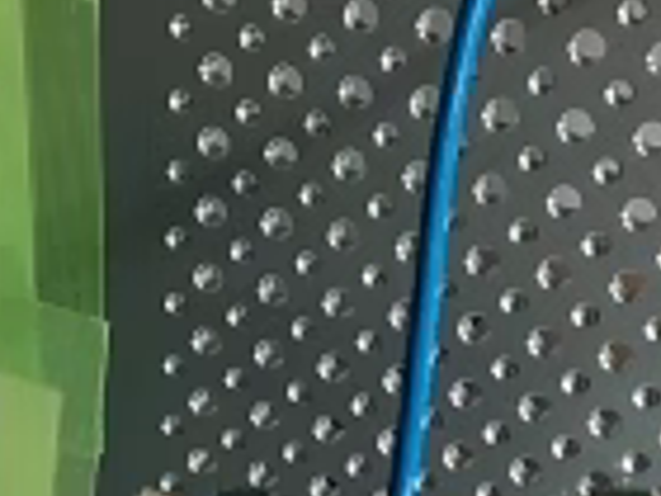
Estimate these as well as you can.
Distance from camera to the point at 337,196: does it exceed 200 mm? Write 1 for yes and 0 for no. 1
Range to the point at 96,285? Depth: 429 mm.
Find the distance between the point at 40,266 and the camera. It's roughly 434 mm from the lens.
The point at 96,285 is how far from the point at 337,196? Roughly 83 mm.
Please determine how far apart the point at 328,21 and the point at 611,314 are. The distance is about 108 mm.
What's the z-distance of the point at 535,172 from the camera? The depth is 376 mm.
